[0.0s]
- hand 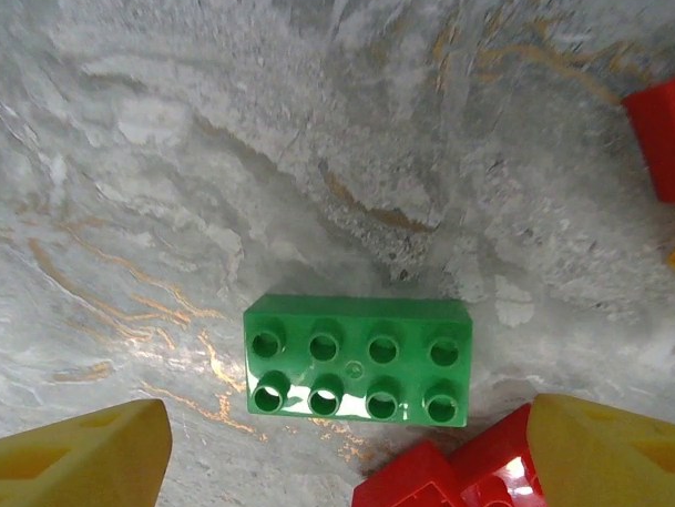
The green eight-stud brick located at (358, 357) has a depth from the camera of 12 cm.
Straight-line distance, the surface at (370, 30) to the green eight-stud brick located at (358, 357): 9 cm.
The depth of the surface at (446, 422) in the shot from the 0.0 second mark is 12 cm.
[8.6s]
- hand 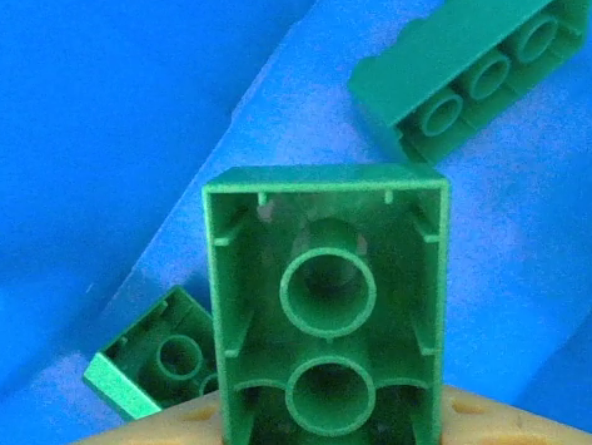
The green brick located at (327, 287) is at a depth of 8 cm.
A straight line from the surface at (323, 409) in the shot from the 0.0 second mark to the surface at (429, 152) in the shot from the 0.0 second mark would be 8 cm long.
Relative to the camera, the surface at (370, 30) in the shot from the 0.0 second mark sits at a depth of 12 cm.
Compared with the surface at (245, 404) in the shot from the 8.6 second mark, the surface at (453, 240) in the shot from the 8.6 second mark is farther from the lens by 8 cm.
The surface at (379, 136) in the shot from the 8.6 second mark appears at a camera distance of 14 cm.
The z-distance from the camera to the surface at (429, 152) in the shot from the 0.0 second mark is 13 cm.
